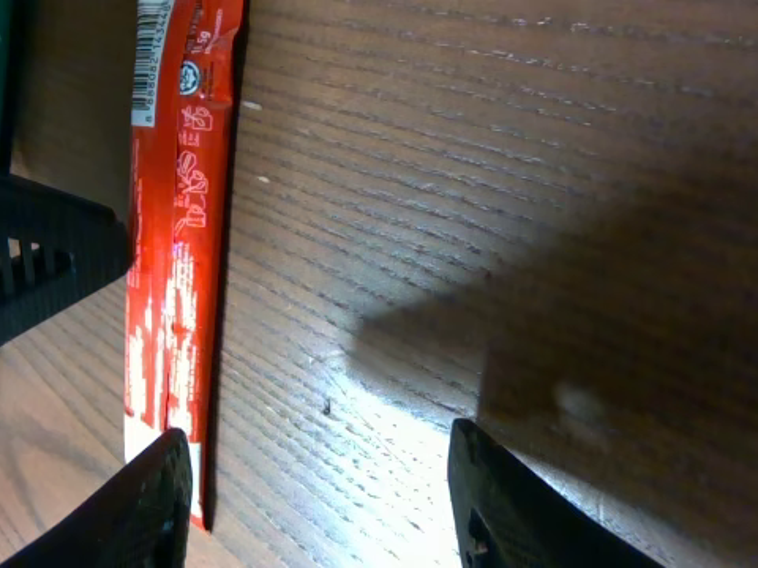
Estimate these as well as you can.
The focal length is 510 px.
<question>For someone being photographed and looking back at this camera, is the red packet at pixel (180, 120) on their right or left?</question>
<answer>right</answer>
<question>If you ran np.fliplr on the photo, which side would the red packet at pixel (180, 120) appear on, left or right?</question>
<answer>right</answer>
